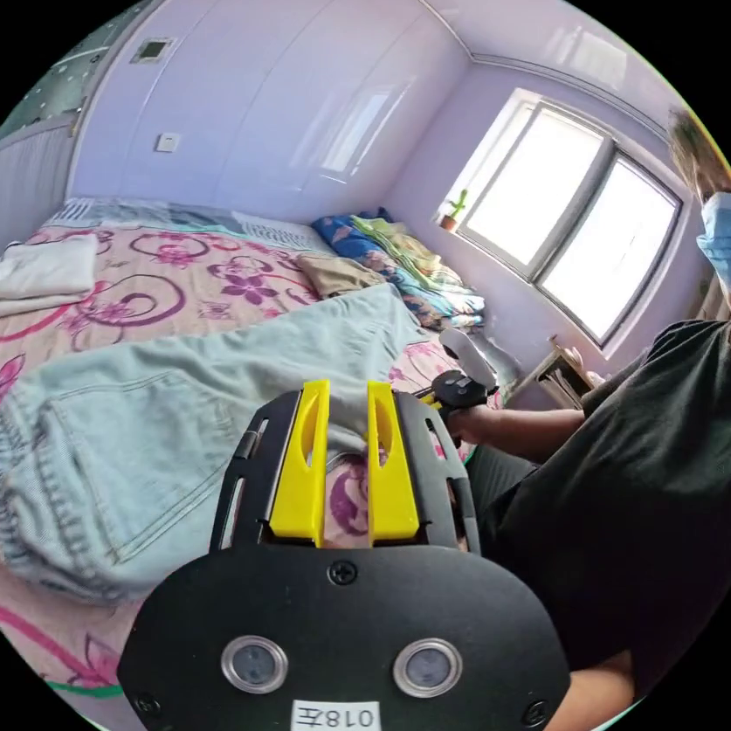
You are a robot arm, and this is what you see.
Prompt: For this image, is the camera closer to pixel 350,336 or not, when compared with pixel 546,339?
Response: Yes.

Prompt: Pixel 507,351 — depth in centimeters?
Response: 148.4

Prompt: What depth would a depth sensor at the camera report for pixel 310,200 in centimeters?
Response: 153.1

Prompt: So how far away from us is pixel 230,257 in this picture in centimeters?
Response: 68.1

Prompt: Pixel 350,336 to pixel 546,339, how far in centimeters?
Response: 137.6

Prompt: Please tell me the depth of pixel 271,500 as seen from the camera. (in centimeters)
Response: 6.4

